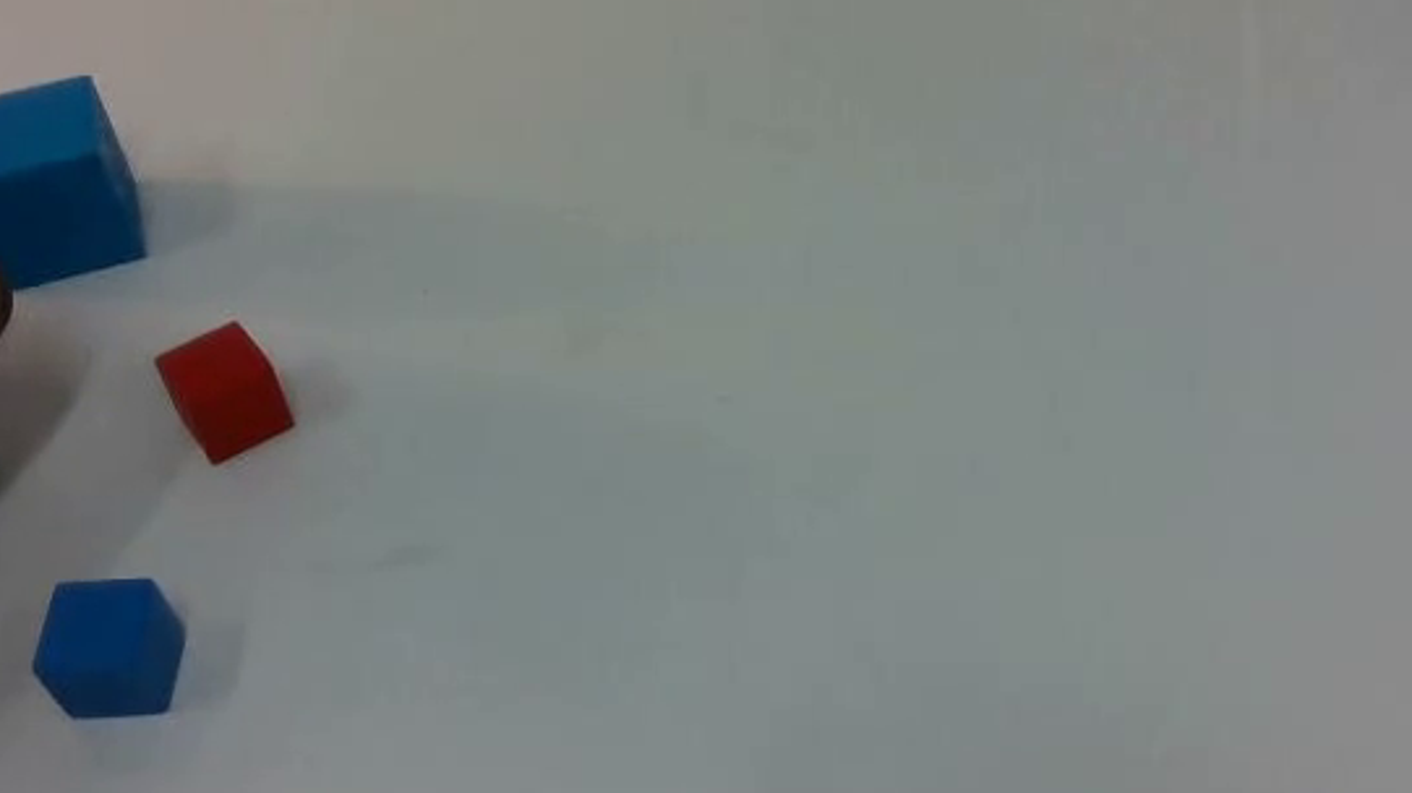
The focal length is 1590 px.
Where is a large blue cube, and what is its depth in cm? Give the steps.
Position in the image: (48, 181)
Endpoints: (22, 90), (68, 278)
Span in pixels = √((68 - 22)² + (278 - 90)²) = 194 px
Physical span ≈ 6.7 cm
Depth = focal length · physical span / span in pixels = 1590 · 6.7 / 194 = 54.9 cm
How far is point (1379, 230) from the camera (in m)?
0.57
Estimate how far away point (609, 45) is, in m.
0.67
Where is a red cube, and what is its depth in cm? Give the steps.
Position in the image: (225, 389)
Endpoints: (199, 338), (254, 447)
Span in pixels = √((254 - 199)² + (447 - 338)²) = 122 px
Physical span ≈ 3.9 cm
Depth = focal length · physical span / span in pixels = 1590 · 3.9 / 122 = 50.8 cm
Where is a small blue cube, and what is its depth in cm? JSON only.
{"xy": [110, 648], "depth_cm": 44.4}
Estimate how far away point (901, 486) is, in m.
0.50
